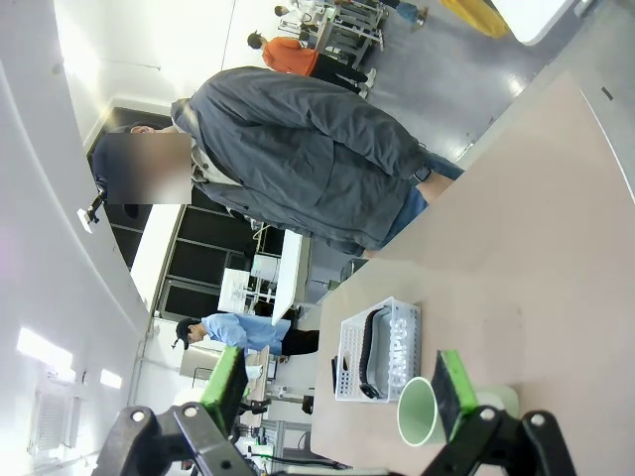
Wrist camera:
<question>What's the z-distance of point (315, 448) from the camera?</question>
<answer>111.3cm</answer>
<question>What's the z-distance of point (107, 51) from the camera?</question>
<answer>368.7cm</answer>
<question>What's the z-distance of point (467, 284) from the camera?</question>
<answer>59.1cm</answer>
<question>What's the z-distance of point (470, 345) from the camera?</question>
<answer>54.3cm</answer>
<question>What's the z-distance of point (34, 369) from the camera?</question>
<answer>200.1cm</answer>
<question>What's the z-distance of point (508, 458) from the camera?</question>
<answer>8.2cm</answer>
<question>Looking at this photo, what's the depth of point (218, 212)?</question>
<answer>606.3cm</answer>
